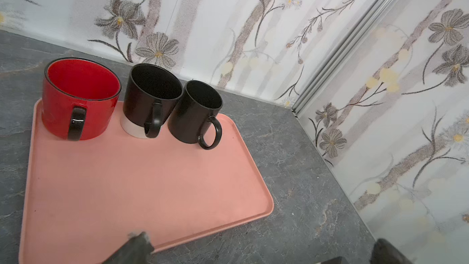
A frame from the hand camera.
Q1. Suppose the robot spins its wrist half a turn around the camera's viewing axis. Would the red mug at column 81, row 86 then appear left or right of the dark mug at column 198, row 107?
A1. right

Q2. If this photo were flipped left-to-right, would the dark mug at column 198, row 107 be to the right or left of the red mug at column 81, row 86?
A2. left

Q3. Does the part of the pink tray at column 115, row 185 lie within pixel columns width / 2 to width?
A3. no

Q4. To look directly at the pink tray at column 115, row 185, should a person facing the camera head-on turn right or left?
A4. right

